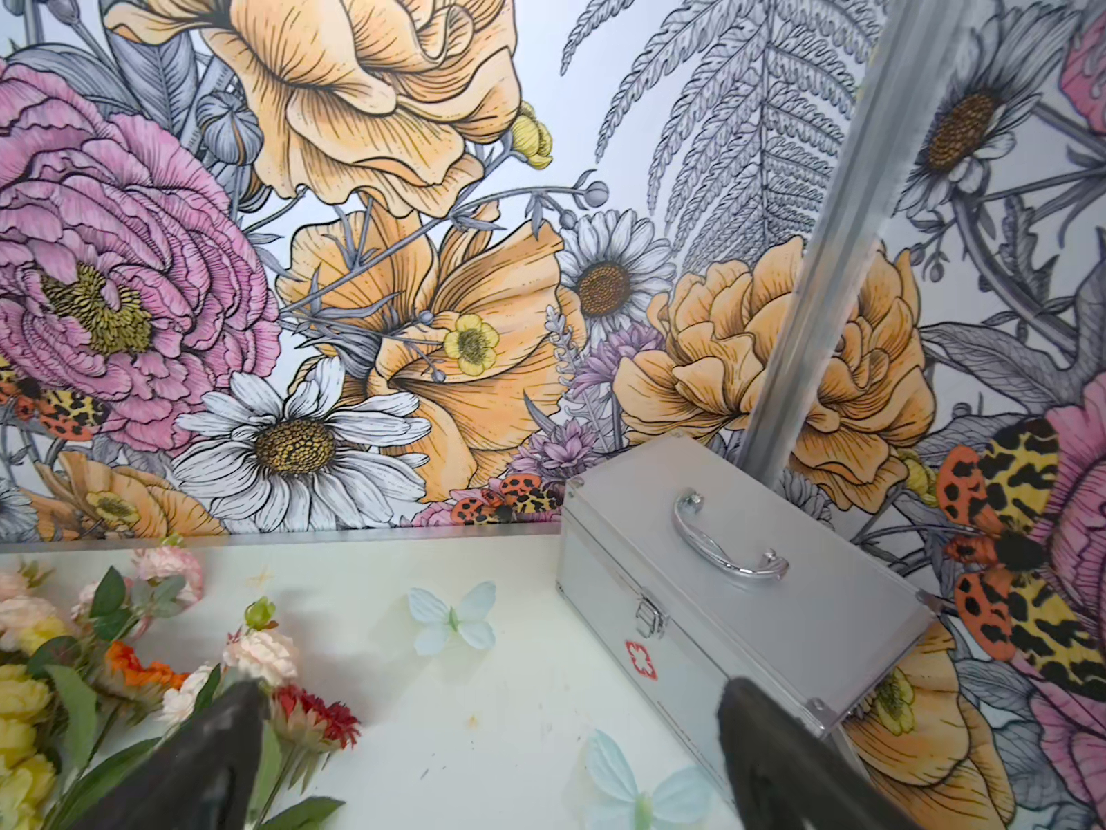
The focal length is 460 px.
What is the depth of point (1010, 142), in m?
0.291
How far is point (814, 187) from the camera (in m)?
0.427
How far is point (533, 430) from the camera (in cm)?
57.9
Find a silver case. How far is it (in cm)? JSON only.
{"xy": [813, 632], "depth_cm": 32.7}
